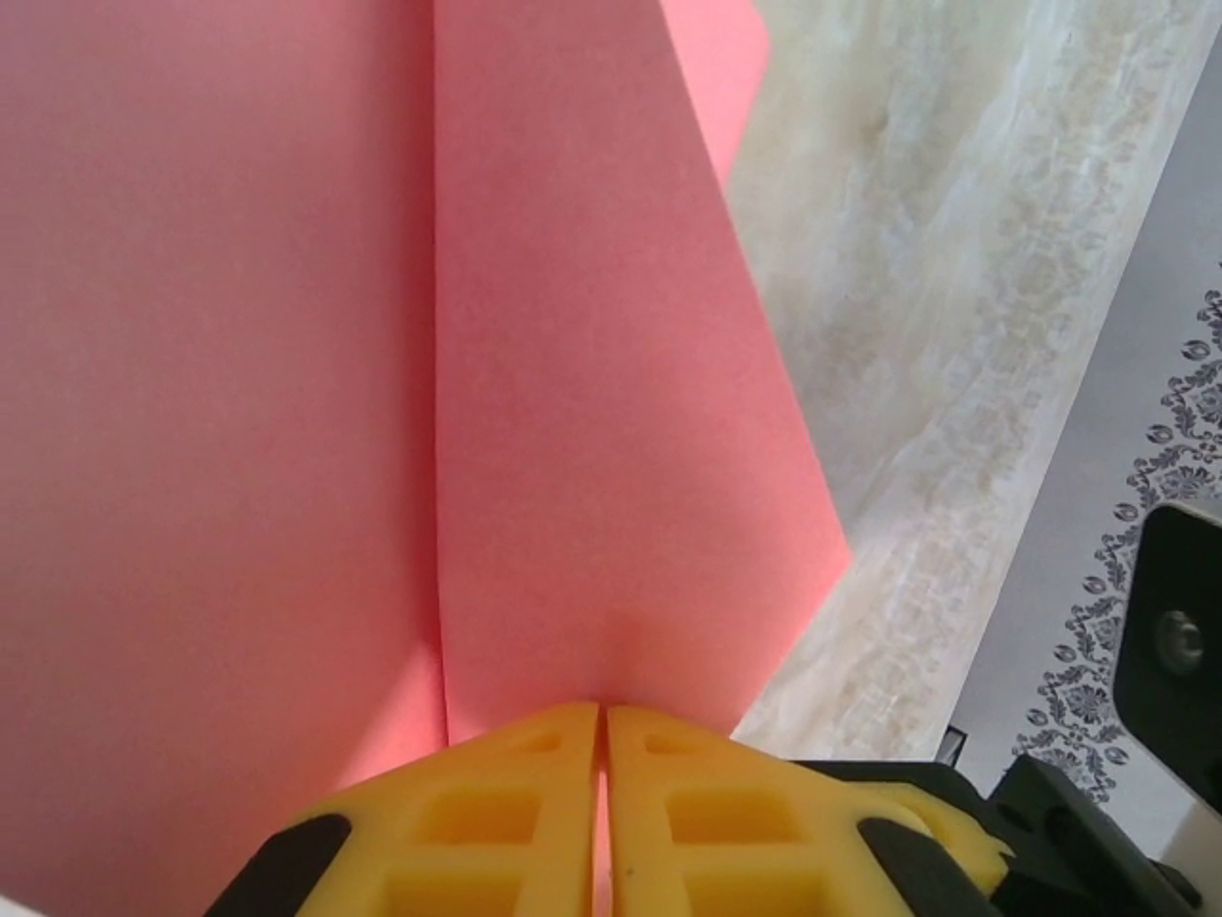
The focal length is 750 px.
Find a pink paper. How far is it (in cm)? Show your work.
Pixel: (642, 545)
Edge pixels: (438, 369), (780, 360)
Apparent size = sqrt((780 - 438)^2 + (369 - 360)^2) = 342 px
Real size ≈ 4.1 cm
Distance = focal length * real size / apparent size = 750 * 4.1 / 342 = 9.0 cm
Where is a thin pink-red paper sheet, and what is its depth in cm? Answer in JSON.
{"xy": [388, 449], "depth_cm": 8.9}
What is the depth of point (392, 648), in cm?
9.9
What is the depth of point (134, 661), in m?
0.074
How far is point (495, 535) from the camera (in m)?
0.093
